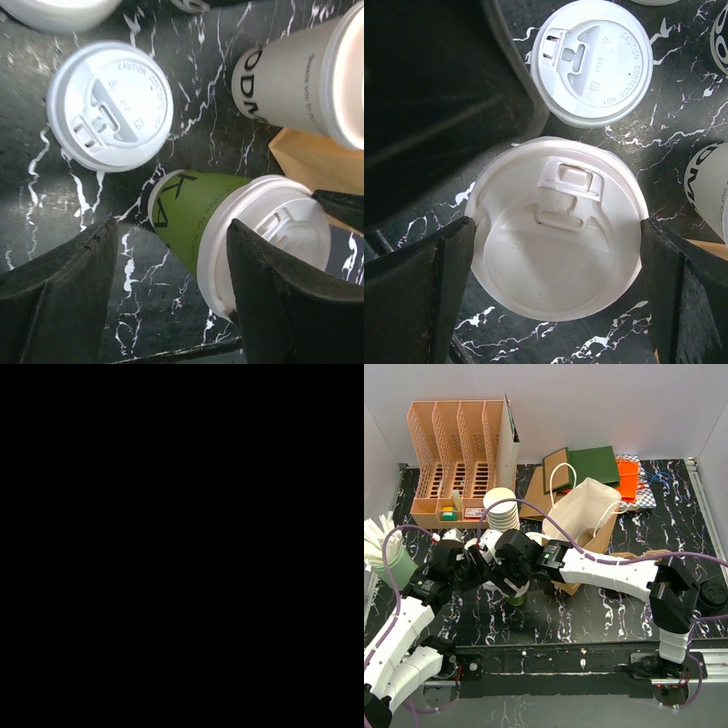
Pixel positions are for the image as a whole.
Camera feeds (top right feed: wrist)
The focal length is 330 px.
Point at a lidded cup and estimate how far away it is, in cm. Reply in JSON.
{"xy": [554, 227], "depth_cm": 14.3}
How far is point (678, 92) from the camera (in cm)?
25.0
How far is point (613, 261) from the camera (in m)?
0.15
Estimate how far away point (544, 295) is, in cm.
15.1
